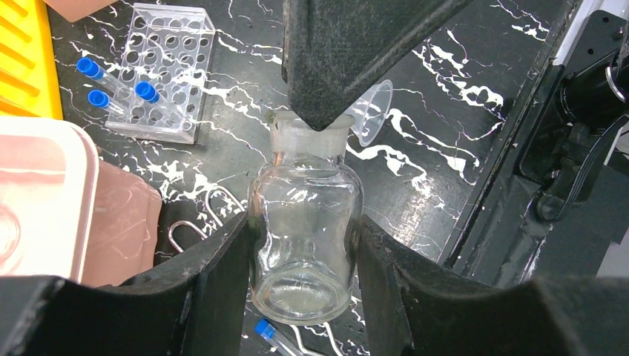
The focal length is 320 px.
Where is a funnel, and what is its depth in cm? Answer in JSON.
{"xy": [368, 110], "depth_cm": 32.9}
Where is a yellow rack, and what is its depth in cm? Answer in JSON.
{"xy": [29, 84], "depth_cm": 32.4}
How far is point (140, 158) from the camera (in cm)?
33.2
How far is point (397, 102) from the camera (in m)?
0.330
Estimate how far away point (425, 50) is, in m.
0.338
